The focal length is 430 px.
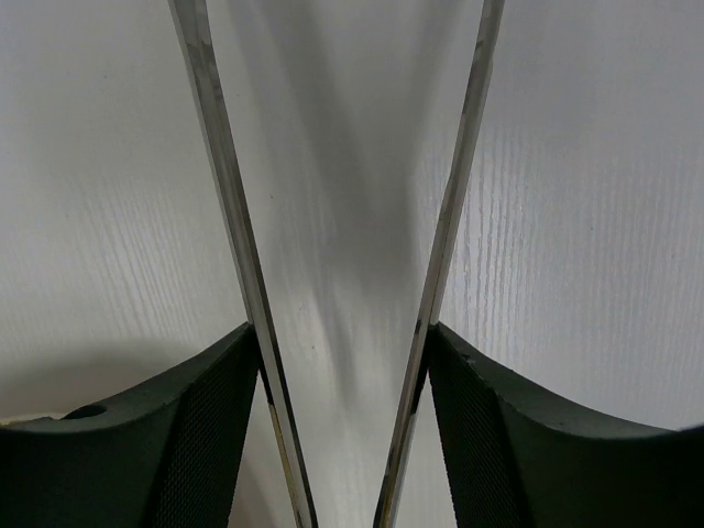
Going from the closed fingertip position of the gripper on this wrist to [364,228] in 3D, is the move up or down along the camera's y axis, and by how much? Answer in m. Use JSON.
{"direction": "up", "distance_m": 0.036}

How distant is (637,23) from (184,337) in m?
0.213

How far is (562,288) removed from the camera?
0.178 metres

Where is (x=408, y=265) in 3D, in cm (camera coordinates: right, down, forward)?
(2.3, -0.1, 17.8)

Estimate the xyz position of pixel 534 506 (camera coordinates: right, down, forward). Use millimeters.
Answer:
(28, 37, 65)

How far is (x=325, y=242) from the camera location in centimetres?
17.6

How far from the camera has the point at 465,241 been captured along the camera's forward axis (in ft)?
0.569

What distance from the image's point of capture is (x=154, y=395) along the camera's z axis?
0.082 m

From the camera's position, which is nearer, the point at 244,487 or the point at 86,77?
the point at 86,77

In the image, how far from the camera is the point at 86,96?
0.161m

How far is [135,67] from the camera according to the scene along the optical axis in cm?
15.7

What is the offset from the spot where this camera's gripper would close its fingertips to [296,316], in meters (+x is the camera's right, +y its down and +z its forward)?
(-0.020, 0.001, 0.038)

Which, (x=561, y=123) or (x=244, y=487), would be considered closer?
(x=561, y=123)

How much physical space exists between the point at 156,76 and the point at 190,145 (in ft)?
0.088

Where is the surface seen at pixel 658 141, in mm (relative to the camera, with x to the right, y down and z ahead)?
(114, -47, 158)

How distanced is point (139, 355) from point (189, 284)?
46mm

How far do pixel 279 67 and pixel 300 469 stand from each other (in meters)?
0.184

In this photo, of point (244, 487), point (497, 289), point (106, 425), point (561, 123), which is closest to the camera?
point (106, 425)

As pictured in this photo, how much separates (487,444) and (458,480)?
0.028 meters

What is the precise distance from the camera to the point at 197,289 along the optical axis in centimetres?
18.5

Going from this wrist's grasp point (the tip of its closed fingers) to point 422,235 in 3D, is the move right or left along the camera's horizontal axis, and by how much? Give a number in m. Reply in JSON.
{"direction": "right", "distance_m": 0.032}

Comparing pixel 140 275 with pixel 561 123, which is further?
pixel 140 275

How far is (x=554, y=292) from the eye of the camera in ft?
0.587

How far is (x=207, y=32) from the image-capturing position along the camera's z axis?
15.2cm

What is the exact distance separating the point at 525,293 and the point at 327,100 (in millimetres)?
111

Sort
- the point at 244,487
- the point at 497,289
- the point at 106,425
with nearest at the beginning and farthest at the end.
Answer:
the point at 106,425 < the point at 497,289 < the point at 244,487

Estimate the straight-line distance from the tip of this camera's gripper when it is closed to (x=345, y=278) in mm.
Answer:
35
